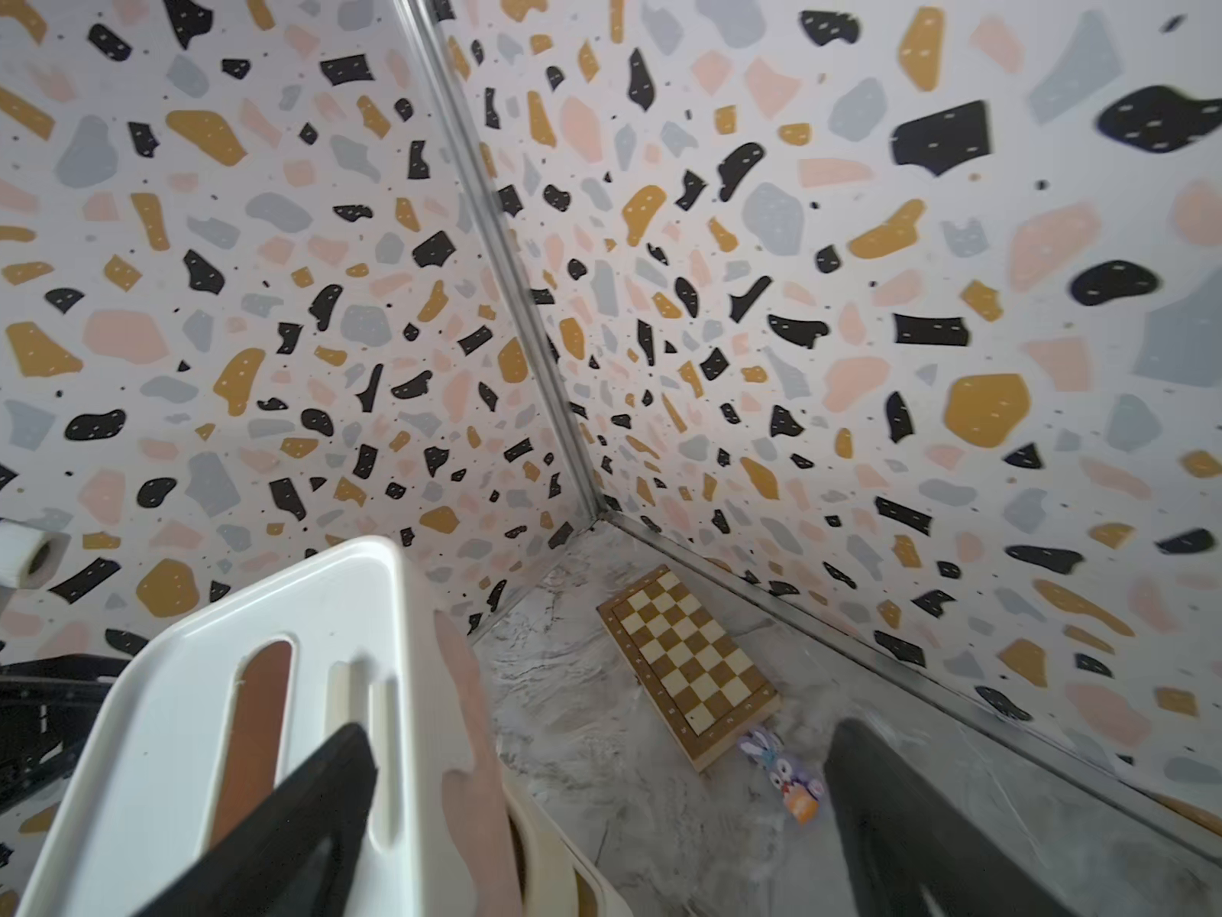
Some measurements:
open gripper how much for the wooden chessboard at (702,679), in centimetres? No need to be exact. approx. 12cm
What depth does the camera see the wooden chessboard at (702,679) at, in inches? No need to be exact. approx. 24in
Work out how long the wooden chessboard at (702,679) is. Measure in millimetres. approx. 233mm
